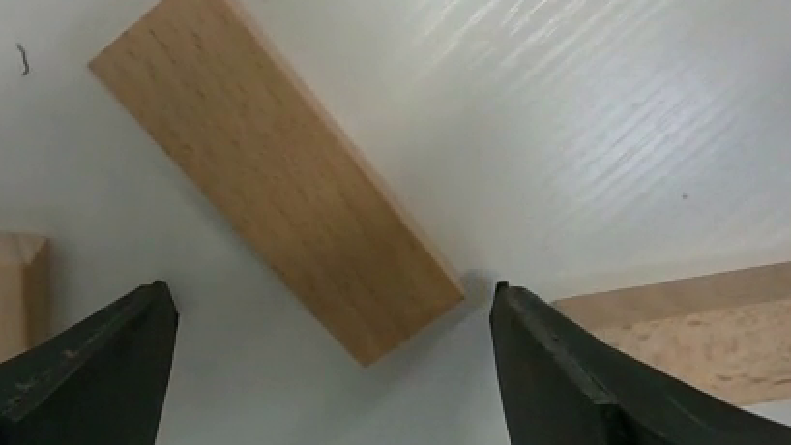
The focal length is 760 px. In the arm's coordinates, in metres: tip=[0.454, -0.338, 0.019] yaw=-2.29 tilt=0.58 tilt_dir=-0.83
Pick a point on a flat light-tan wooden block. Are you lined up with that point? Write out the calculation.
Flat light-tan wooden block: pixel (275, 188)
Spot straight below the gripper: (329, 302)
Offset right in the image ≈ -0.009 m
Offset up in the image ≈ 0.025 m
Image right, in the arm's axes = (cos(yaw), sin(yaw)) = (cos(-2.29), sin(-2.29)) = (-0.659, -0.752)
Image up, in the arm's axes = (-sin(yaw), cos(yaw)) = (0.752, -0.659)
Move = offset right · image right + offset up · image up = -0.009 · (-0.659, -0.752) + 0.025 · (0.752, -0.659) = (0.025, -0.010) m
Goal = tip + move = (0.454, -0.338) + (0.025, -0.010) = (0.479, -0.348) m
Distance to move = √(0.025² + (-0.010)²) = 0.027 m
Lined up (within 0.02 m)? 0.027 ≥ 0.02, so no
